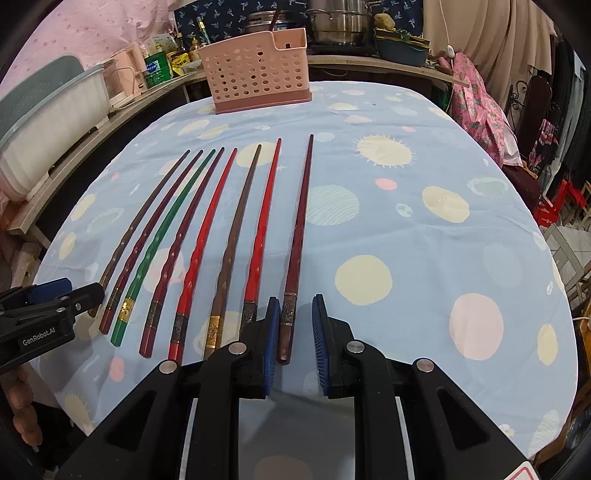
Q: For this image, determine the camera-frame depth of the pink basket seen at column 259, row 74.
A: Close to 0.31m.
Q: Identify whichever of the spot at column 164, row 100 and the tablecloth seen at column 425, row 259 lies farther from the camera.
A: Farther: the spot at column 164, row 100
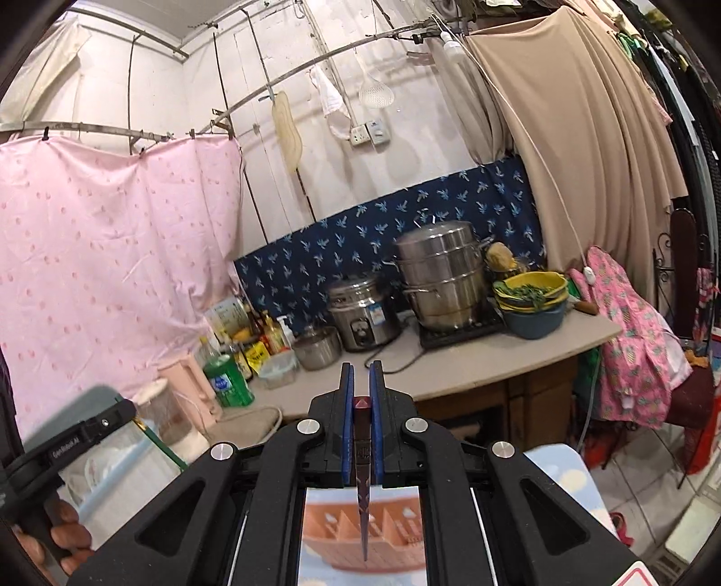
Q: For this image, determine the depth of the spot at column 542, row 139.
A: Close to 0.78m.
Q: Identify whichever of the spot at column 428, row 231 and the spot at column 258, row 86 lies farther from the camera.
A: Farther: the spot at column 258, row 86
